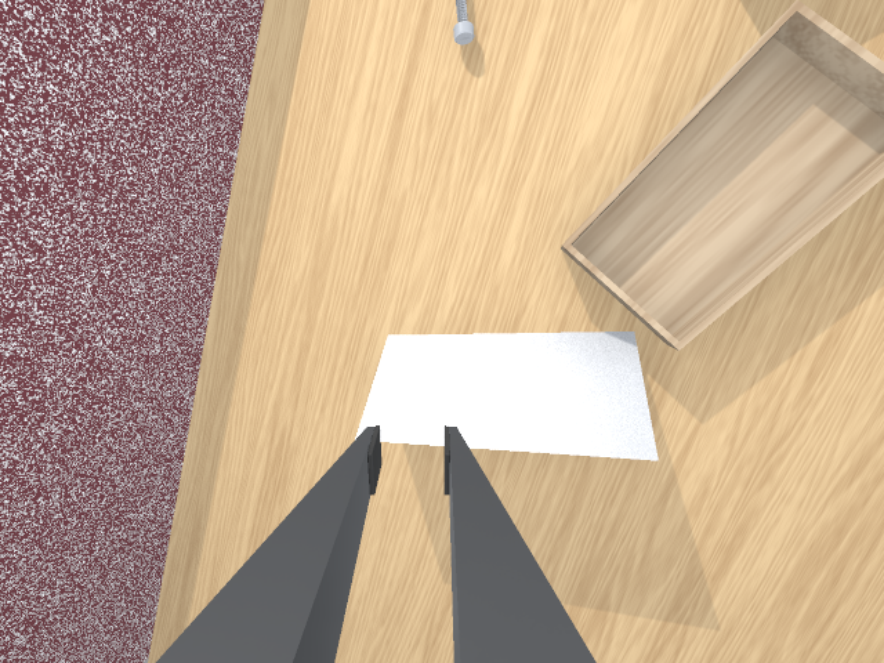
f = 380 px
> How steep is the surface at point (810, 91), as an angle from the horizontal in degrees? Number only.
0
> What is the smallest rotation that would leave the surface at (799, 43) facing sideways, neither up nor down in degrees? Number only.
0
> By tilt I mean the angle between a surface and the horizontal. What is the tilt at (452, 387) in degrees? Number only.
45
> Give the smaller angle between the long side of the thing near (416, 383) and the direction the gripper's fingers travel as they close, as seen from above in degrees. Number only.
3
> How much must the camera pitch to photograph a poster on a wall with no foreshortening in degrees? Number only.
73
